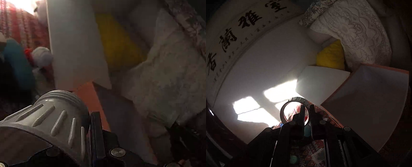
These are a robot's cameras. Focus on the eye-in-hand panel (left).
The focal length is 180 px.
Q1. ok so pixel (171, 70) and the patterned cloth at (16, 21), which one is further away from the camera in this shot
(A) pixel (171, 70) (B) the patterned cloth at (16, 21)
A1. A

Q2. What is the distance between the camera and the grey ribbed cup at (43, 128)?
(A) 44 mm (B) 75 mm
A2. B

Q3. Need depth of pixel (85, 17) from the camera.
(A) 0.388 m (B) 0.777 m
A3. B

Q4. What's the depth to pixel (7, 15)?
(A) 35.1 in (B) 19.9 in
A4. B

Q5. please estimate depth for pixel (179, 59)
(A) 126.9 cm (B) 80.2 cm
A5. B

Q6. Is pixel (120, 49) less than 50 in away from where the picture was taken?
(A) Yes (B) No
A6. A

